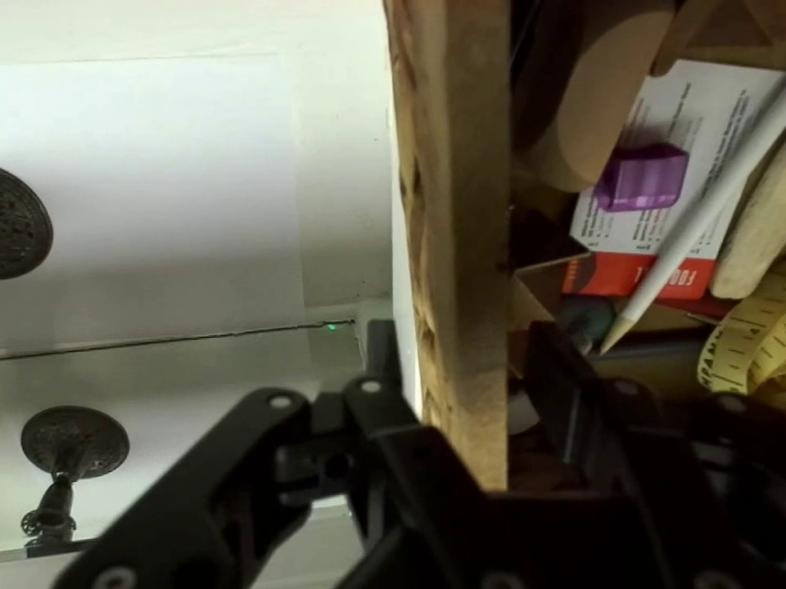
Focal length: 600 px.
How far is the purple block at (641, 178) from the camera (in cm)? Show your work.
Real span ~ 2.1 cm
Edges: (639, 146), (644, 210)
Apparent span = sqrt((644 - 639)**2 + (210 - 146)**2) = 64 px
Distance from the camera = focal length * real span / apparent span = 600 * 2.1 / 64 = 19.7 cm
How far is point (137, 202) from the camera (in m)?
0.441
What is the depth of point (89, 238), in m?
0.452
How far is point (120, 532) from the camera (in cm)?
8.5
